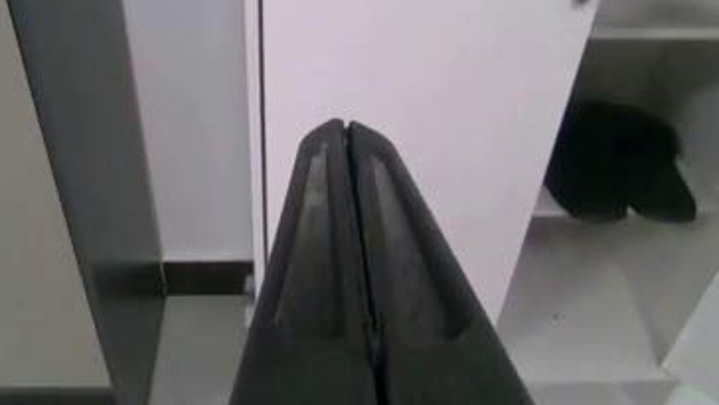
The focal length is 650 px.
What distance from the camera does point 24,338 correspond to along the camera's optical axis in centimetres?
62.1

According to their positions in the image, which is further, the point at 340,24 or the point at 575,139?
the point at 575,139

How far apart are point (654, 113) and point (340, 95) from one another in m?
0.468

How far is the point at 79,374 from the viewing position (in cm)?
66.5

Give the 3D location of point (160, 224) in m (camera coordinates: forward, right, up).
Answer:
(0.884, -0.279, -0.031)

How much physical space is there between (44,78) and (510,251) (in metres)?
0.416

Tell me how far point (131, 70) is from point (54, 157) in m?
0.259

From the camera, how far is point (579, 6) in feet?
1.471

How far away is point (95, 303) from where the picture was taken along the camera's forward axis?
59.3cm

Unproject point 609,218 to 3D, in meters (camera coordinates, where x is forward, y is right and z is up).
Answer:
(0.654, 0.237, -0.015)

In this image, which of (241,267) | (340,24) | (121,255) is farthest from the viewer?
(241,267)

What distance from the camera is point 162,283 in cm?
91.8

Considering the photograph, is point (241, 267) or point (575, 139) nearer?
point (575, 139)

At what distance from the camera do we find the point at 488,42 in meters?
0.456

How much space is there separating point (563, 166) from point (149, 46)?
1.532 feet

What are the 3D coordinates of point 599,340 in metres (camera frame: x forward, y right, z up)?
(0.796, 0.275, -0.160)

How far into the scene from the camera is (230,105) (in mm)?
770

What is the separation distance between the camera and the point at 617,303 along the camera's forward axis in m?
0.836

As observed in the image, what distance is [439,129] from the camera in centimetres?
50.1

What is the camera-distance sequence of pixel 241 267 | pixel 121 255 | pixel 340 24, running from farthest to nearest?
pixel 241 267 > pixel 121 255 > pixel 340 24

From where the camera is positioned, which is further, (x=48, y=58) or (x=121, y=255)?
(x=121, y=255)

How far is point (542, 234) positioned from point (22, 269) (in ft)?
2.118

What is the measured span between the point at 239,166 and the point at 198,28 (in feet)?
0.653
